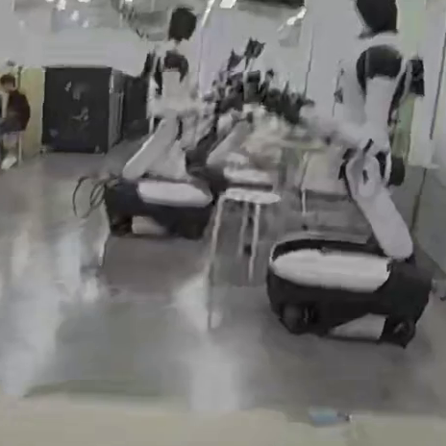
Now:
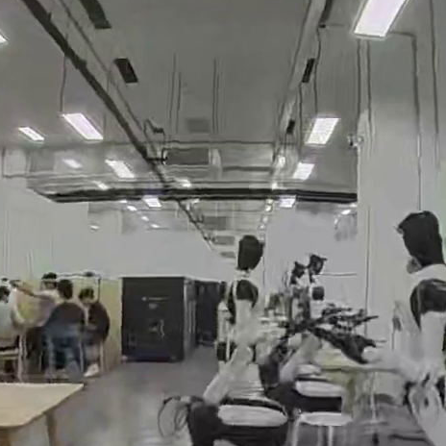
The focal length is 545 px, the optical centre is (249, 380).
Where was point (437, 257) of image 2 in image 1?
[390, 25]
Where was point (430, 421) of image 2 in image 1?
[367, 199]
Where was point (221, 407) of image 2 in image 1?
[141, 182]
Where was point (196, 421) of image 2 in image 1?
[113, 198]
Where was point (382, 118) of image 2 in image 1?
out of view
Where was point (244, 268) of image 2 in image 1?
[175, 39]
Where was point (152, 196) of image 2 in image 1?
out of view
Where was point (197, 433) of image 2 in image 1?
[115, 211]
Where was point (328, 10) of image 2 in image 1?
out of view
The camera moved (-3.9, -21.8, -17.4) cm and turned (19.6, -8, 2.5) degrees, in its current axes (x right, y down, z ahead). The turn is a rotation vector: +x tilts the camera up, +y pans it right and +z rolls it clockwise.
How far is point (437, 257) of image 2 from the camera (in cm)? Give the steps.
Match in image 1: (390, 25)
Lens distortion: too large to triangulate
Estimated depth ~ 232.1 cm
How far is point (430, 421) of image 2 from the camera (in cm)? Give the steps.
Match in image 1: (367, 199)
Lens distortion: too large to triangulate
Estimated depth ~ 238.6 cm
